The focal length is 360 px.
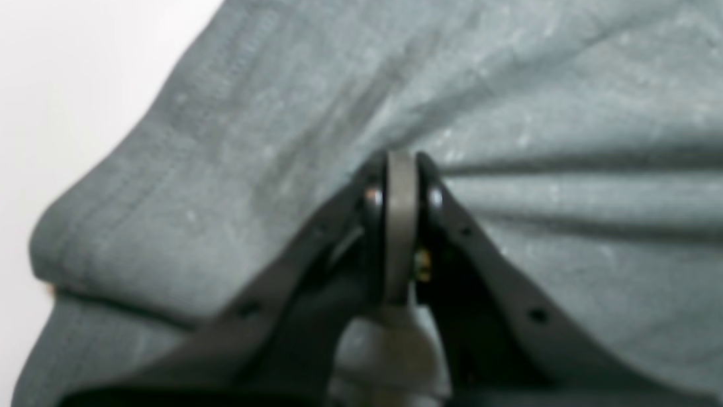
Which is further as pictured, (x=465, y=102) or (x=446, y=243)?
(x=465, y=102)

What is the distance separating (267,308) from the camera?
6.9 cm

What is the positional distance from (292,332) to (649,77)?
0.177 m

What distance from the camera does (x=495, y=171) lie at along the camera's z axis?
14.4cm

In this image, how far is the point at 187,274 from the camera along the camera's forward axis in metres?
0.138

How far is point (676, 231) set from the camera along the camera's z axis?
137mm

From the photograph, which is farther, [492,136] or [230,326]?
[492,136]

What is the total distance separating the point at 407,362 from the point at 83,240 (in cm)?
12.4

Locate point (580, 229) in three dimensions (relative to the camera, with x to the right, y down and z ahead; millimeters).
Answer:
(92, 11, 143)

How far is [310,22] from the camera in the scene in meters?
0.150

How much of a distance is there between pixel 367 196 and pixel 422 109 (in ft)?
0.195

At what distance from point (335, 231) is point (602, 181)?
120mm

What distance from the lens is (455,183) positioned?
0.468 feet

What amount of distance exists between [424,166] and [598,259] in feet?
0.309

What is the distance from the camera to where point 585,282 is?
0.475 feet

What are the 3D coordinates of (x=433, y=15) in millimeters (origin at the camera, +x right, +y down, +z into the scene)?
(31, -80, 149)

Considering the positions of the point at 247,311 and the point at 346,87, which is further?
the point at 346,87

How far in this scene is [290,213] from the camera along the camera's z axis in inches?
5.75

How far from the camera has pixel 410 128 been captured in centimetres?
14.4

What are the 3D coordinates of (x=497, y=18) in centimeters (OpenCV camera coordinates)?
(5.8, -7.9, 14.8)

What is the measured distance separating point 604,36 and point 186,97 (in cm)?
17.8
